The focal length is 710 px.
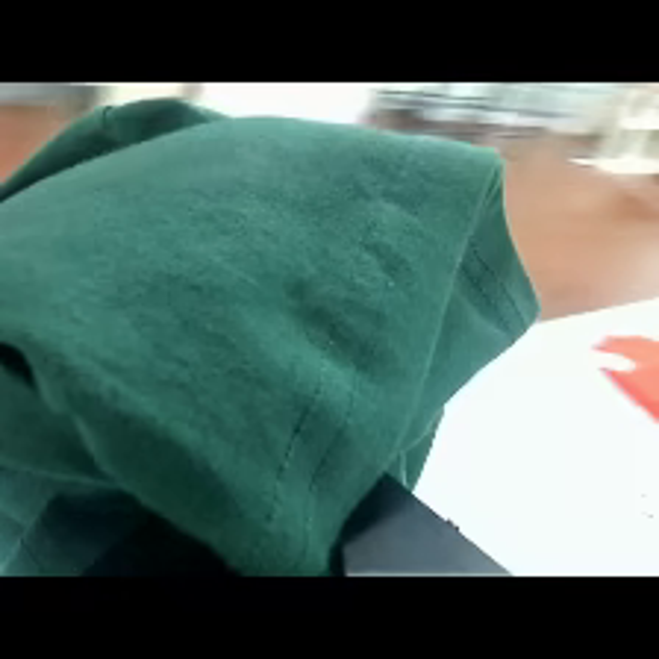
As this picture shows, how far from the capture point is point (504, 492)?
3.097 ft
